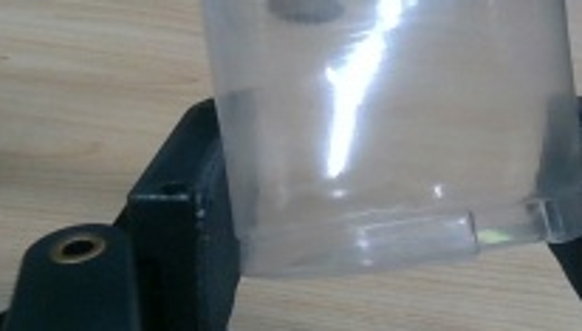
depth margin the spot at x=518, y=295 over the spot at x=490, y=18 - 14 cm.
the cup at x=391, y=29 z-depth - 7 cm.
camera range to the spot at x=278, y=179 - 8 cm.
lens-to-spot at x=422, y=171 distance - 8 cm.
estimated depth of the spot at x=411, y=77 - 7 cm.
